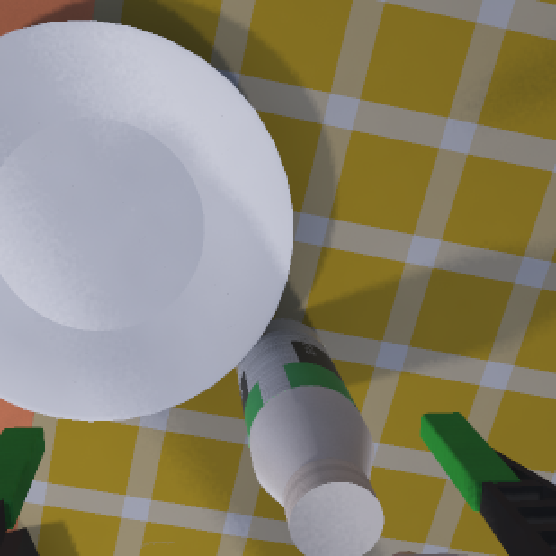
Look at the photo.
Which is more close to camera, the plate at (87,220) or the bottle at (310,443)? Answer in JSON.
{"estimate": "bottle"}
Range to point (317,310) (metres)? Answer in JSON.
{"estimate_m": 0.312}
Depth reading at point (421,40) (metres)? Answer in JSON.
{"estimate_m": 0.282}
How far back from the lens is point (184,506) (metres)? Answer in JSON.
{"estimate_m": 0.334}
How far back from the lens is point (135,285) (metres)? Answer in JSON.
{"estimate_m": 0.291}
